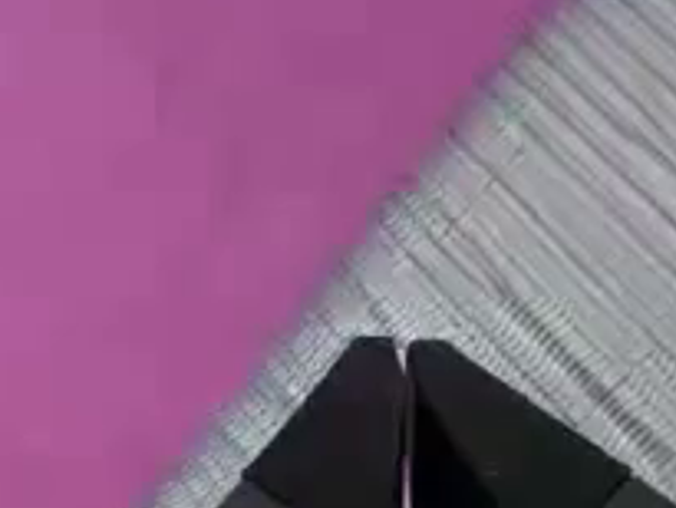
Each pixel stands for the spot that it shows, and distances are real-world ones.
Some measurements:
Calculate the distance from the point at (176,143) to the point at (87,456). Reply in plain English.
Roughly 5.4 cm in a straight line.
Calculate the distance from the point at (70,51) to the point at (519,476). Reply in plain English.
Roughly 12.2 cm in a straight line.
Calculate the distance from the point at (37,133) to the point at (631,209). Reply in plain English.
Roughly 9.6 cm in a straight line.
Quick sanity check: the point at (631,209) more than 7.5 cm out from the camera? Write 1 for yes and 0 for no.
1
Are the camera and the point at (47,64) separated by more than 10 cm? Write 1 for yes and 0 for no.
1
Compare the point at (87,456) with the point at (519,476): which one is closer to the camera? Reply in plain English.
The point at (519,476) is the nearer one.
